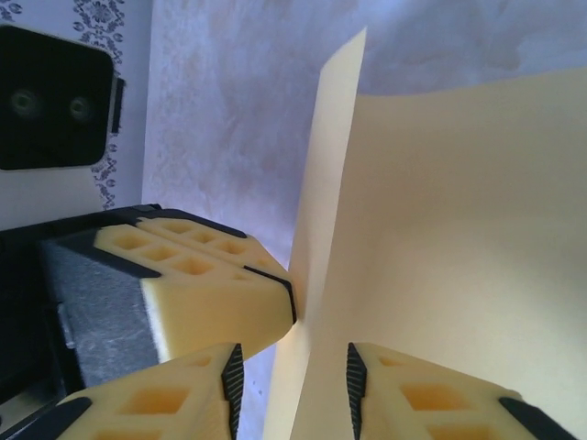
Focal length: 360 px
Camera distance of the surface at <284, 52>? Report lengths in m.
around 0.232 m
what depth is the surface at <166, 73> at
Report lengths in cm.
around 47.5 cm
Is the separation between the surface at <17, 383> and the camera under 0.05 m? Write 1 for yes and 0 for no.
0
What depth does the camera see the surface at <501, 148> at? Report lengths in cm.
around 11.9 cm
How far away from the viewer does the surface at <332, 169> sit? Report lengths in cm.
around 19.0 cm
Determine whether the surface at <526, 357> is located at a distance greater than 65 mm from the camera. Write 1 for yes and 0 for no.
1
